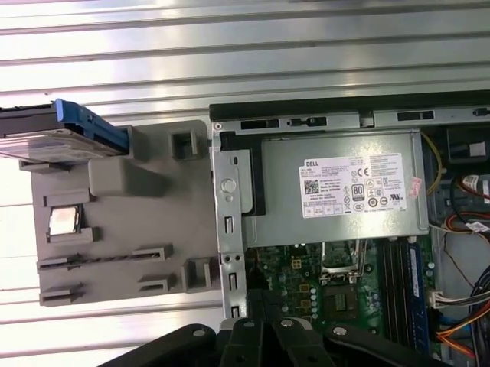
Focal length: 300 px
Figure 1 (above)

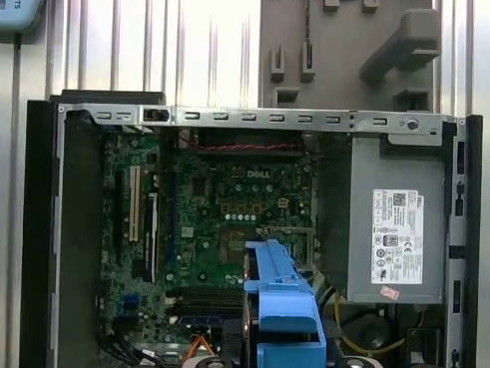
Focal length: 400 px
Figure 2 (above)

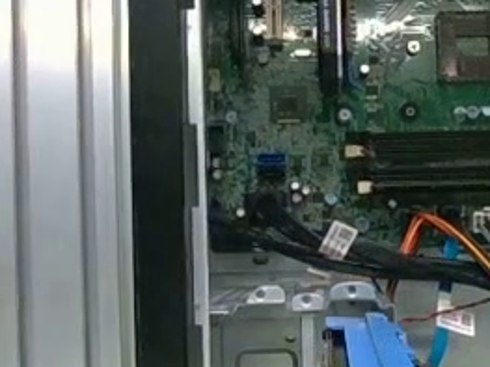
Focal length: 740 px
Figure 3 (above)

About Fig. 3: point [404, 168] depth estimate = 41.9 cm
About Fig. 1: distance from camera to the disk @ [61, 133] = 22.9 cm
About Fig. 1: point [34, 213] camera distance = 36.3 cm
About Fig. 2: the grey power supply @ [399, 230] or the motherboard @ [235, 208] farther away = The motherboard
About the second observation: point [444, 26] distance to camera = 48.4 cm
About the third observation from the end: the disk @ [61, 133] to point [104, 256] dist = 18.5 cm
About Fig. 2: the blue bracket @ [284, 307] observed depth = 12.7 cm
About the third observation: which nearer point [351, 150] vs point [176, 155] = Point [176, 155]
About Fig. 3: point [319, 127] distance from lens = 43.5 cm
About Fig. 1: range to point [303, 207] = 22.0 cm
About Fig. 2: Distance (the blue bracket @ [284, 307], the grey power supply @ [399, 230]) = 22.7 cm
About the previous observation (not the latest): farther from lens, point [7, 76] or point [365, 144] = Point [7, 76]
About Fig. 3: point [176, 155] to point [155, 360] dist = 7.6 cm
